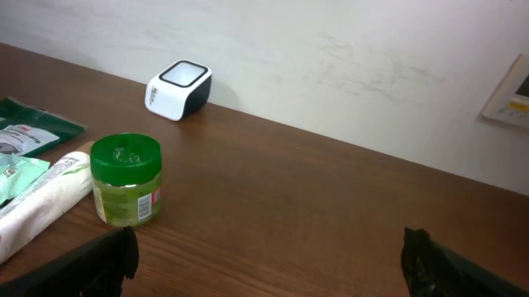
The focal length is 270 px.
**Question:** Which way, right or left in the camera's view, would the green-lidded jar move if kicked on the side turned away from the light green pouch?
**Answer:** left

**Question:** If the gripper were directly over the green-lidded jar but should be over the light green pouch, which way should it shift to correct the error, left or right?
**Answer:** left

